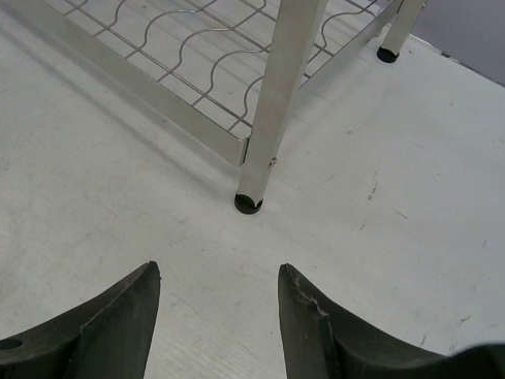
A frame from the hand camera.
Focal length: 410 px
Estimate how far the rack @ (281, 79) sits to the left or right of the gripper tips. 3.2 centimetres right
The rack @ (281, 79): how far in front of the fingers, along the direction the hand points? 12.7 centimetres
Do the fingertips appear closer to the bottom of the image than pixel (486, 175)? yes
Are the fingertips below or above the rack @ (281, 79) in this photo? below
